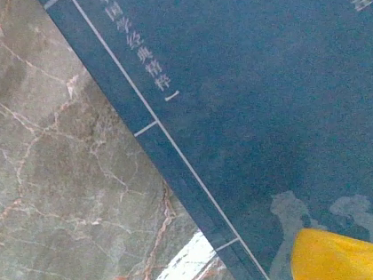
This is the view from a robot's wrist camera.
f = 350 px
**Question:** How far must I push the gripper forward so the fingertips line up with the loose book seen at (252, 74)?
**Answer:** Roughly 3.2 centimetres.

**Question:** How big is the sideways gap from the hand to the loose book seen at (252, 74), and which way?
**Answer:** Probably 3.4 centimetres to the right.

